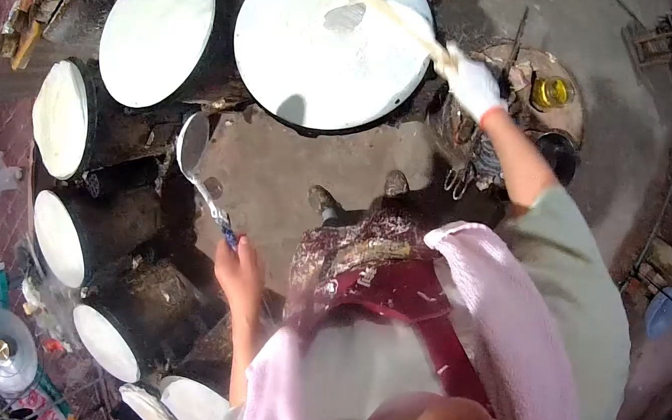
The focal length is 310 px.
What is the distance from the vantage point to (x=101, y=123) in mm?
688

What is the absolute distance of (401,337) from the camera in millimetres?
259

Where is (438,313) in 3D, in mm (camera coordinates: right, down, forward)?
(96, 97, 268)

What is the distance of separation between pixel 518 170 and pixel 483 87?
0.521 feet

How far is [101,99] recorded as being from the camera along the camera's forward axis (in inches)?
26.05

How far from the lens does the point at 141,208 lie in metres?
1.093

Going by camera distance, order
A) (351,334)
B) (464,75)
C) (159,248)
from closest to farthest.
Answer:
(351,334) < (464,75) < (159,248)

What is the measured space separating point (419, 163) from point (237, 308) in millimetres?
1094

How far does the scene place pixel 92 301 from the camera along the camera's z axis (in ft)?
3.157

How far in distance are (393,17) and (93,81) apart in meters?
0.815

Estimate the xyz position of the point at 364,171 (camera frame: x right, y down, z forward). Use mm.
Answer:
(123, -166, 1355)

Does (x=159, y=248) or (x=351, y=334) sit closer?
(x=351, y=334)

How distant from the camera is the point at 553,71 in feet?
1.891

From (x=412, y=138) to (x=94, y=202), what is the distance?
130.8 cm

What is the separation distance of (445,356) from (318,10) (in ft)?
1.919

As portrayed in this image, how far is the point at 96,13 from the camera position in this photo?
2.124 ft

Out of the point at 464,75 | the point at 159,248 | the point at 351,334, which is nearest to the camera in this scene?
the point at 351,334

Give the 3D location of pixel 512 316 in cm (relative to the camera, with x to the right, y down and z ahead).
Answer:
(13.0, 7.9, 19.3)

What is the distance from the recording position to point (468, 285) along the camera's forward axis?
24.2 cm

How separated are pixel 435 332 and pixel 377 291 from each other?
11.4 centimetres

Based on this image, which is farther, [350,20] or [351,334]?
[350,20]

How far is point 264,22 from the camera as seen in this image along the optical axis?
1.717 feet
